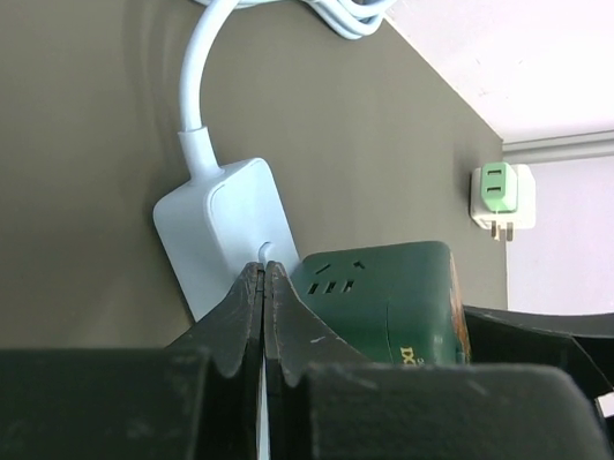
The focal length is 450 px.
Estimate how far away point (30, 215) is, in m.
0.125
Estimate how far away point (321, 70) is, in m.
0.251
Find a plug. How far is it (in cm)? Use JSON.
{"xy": [503, 188], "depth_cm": 42.9}
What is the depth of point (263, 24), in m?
0.211
